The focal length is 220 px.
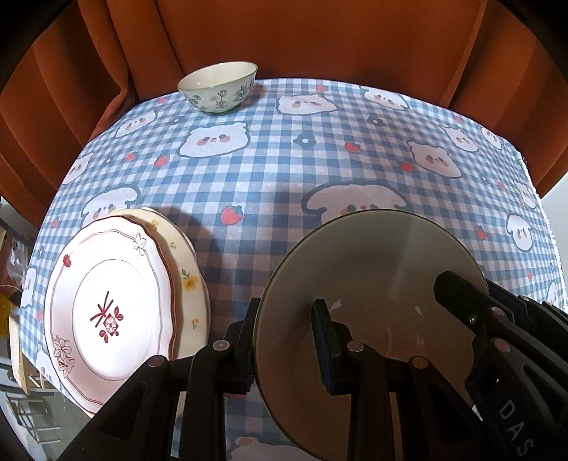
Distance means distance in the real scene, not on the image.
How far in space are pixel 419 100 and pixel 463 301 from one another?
503 mm

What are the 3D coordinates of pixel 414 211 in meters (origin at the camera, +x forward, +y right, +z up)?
(0.221, 0.149, 0.042)

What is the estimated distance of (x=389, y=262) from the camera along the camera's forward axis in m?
0.12

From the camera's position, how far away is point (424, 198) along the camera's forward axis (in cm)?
23.0

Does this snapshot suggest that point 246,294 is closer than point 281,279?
No

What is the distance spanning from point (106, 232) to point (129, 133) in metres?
0.29

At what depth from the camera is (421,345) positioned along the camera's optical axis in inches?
4.30

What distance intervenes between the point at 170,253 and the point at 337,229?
0.12m

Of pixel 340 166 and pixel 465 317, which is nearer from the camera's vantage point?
pixel 465 317

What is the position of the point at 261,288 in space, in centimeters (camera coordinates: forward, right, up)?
(18.5, -2.1, -3.5)

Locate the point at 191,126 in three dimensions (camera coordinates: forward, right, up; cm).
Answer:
(28.7, -15.2, 19.6)

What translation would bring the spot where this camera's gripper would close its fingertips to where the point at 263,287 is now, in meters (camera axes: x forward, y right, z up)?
(0.055, -0.019, 0.001)

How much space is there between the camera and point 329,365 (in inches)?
2.74

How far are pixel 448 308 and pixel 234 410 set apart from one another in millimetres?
171

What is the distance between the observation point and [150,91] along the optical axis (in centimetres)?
32.8

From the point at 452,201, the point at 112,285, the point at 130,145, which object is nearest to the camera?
the point at 112,285

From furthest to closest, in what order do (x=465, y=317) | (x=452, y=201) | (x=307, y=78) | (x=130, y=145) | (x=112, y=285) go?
(x=307, y=78) → (x=130, y=145) → (x=452, y=201) → (x=112, y=285) → (x=465, y=317)

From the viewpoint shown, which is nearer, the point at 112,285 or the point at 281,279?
the point at 281,279

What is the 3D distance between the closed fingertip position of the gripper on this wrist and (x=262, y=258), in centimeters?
7.3

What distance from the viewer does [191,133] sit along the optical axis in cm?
27.8

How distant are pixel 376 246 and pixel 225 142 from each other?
0.24m

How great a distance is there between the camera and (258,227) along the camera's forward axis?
209 mm

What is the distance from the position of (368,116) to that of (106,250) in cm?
40.8

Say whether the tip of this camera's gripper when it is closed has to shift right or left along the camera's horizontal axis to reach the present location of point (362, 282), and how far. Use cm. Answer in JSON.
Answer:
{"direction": "right", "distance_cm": 4.5}

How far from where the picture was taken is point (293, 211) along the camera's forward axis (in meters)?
0.22

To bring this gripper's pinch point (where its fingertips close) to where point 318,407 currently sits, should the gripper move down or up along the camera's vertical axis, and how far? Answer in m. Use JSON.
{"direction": "down", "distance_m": 0.047}

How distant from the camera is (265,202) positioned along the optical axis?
222mm
